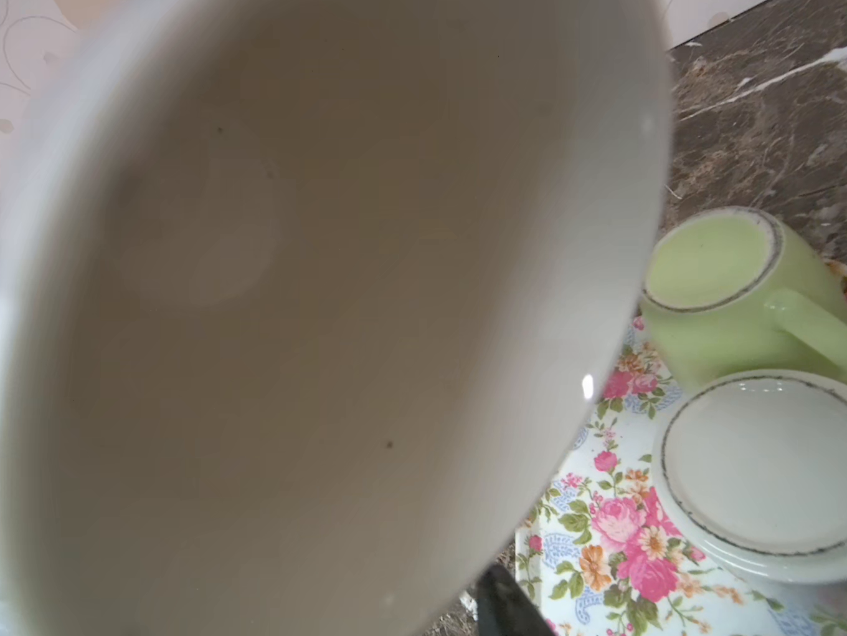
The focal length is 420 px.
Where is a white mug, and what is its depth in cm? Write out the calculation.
Position in the image: (792, 484)
Endpoints: (815, 375), (815, 583)
Size in the image = 583 - 375 = 208 px
Physical size ≈ 7.4 cm
Distance = focal length × physical size / size in the image = 420 × 7.4 / 208 = 14.9 cm
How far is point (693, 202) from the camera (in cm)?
33.8
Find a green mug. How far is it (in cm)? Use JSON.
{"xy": [742, 302], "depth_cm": 18.1}
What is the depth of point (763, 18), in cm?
36.4
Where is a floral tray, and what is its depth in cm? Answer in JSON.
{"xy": [663, 627], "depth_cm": 23.3}
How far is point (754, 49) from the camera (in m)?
0.356
